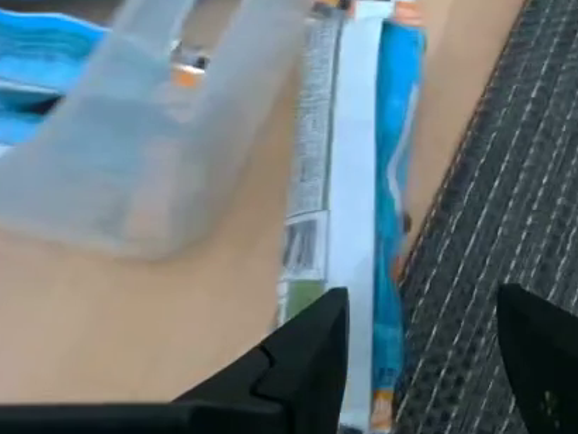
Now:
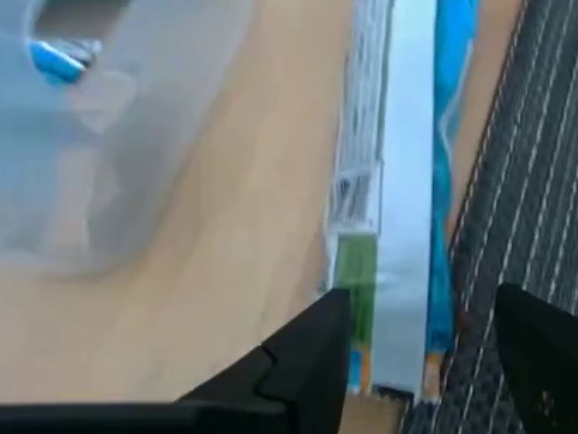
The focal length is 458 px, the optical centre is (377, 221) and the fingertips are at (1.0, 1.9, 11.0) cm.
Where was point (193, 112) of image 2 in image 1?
[255, 114]
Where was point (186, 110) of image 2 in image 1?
[251, 110]
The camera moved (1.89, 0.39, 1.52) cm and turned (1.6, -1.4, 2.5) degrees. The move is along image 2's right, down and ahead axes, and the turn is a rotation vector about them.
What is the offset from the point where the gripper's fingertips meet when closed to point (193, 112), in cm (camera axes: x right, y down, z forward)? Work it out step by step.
Same point in image 1: (255, 114)
Lens distortion: small
Corrected for the turn = (255, 114) rotated by (-1.6, 1.4, -2.5) degrees = (263, 133)
Disparity in x = 263 - 193 = 70 px
Pixels from centre = 263 - 377 = -114 px
Depth = (focal length · move right - pixels from centre · move ahead) / disparity = (458 · 1.89 - (-114) · 1.52) / 70 = (865.62 - (-173.28)) / 70 = 1038.9 / 70 = 14.8 cm
Right of the camera = (x - centre x) · depth / focal length = (193 - 377) · 14.8 / 458 = -5.9 cm
Down from the camera = (y - centre y) · depth / focal length = (112 - 221) · 14.8 / 458 = -3.5 cm
From the fingertips = (right, down, depth) - fingertips = (-5.9, -3.5, 14.8) - (1.0, 1.9, 11.0) = (-6.9, -5.4, 3.8) cm
Between the fingers? no
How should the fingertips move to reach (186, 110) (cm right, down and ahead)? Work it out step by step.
Same point in image 1: (251, 110)
Lens distortion: small
Corrected for the turn = (251, 110) rotated by (-1.6, 1.4, -2.5) degrees = (259, 129)
Disparity in x = 259 - 186 = 73 px
Pixels from centre = 259 - 377 = -118 px
Depth = (focal length · move right - pixels from centre · move ahead) / disparity = (458 · 1.89 - (-118) · 1.52) / 73 = (865.62 - (-179.36)) / 73 = 1044.98 / 73 = 14.3 cm
Right of the camera = (x - centre x) · depth / focal length = (186 - 377) · 14.3 / 458 = -6.0 cm
Down from the camera = (y - centre y) · depth / focal length = (110 - 221) · 14.3 / 458 = -3.5 cm
From the fingertips = (right, down, depth) - fingertips = (-6.0, -3.5, 14.3) - (1.0, 1.9, 11.0) = (-7.0, -5.4, 3.3) cm
Between the fingers? no
